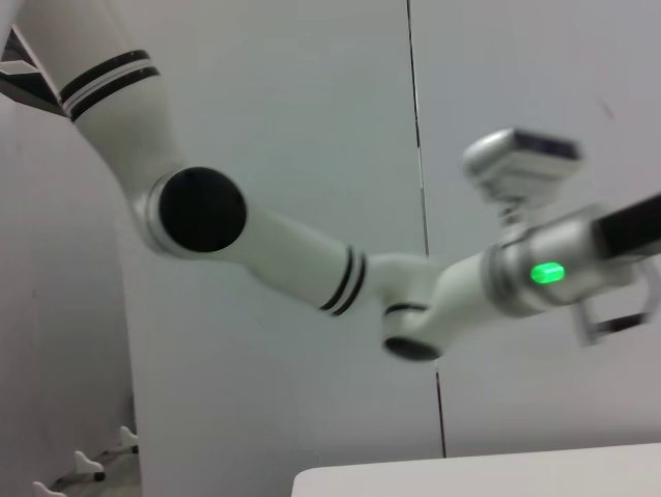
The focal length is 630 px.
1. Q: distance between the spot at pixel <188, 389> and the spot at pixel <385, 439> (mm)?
265 mm.
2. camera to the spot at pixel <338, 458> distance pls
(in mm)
813 mm.
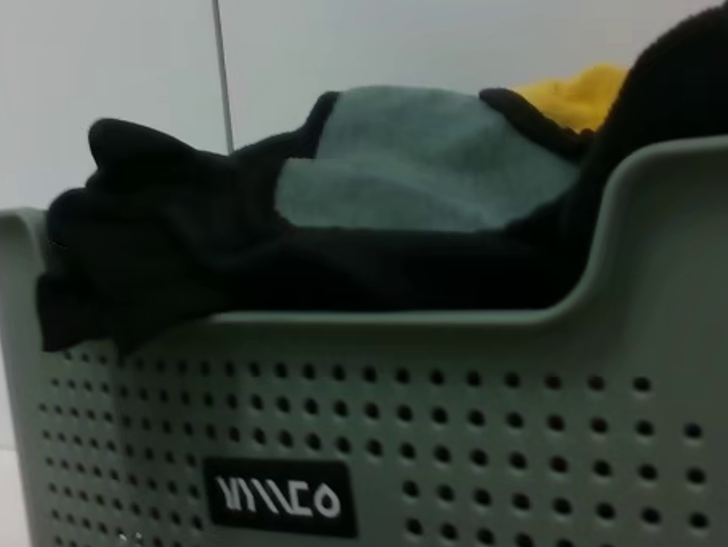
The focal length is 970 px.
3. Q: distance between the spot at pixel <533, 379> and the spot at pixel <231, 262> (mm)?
95 mm.
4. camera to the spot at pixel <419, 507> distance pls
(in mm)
260 mm.
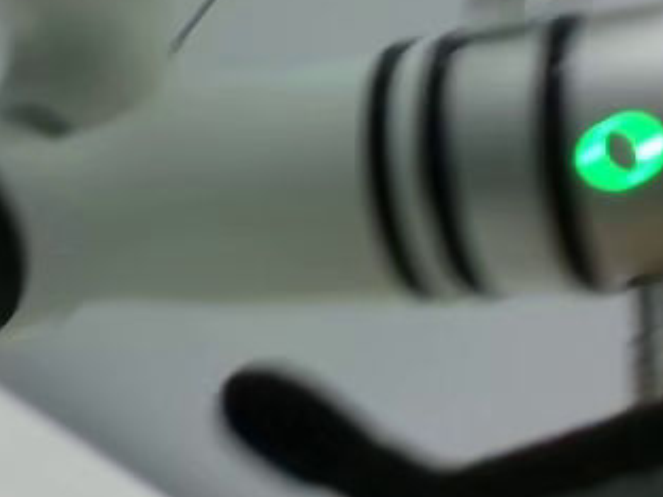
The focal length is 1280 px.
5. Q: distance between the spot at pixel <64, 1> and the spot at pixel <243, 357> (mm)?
446 mm.
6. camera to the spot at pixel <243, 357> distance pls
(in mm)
716 mm.
